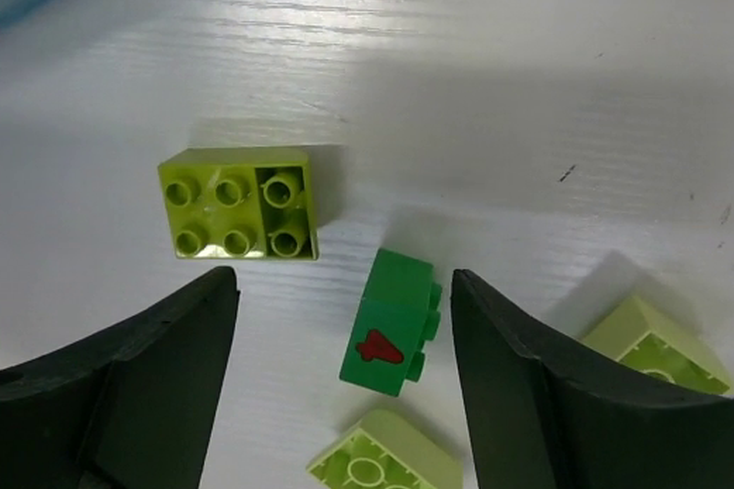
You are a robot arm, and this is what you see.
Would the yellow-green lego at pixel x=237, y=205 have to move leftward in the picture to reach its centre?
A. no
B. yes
A
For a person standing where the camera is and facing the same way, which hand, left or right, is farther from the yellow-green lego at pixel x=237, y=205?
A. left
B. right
B
